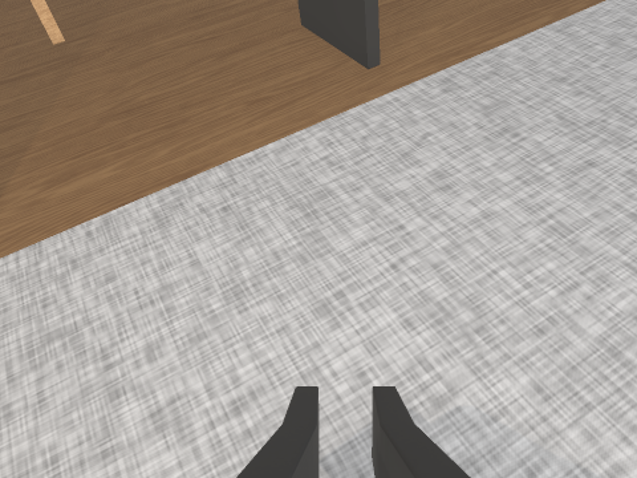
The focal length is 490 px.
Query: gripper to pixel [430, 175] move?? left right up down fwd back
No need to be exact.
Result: 2 in to the right, 3 in up and 4 in forward.
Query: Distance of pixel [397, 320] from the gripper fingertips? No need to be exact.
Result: Around 2 in to pixel [397, 320].
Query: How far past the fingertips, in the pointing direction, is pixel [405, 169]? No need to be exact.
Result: Around 4 in to go.
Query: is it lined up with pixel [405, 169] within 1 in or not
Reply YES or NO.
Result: NO
